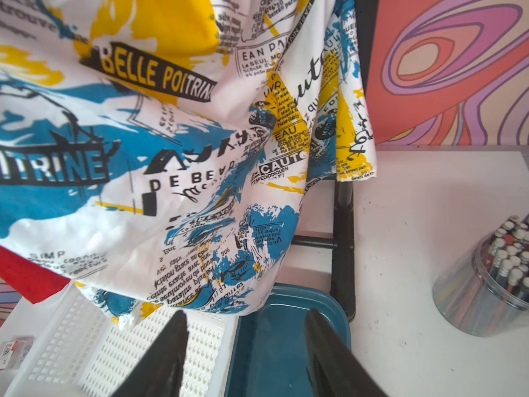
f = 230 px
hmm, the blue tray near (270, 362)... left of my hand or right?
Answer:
Should be right.
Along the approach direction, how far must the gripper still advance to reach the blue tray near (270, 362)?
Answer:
16.1 cm in the pointing direction.
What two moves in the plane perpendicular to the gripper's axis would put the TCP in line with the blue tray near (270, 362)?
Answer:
Move 4.1 cm to the right and 31.7 cm down.
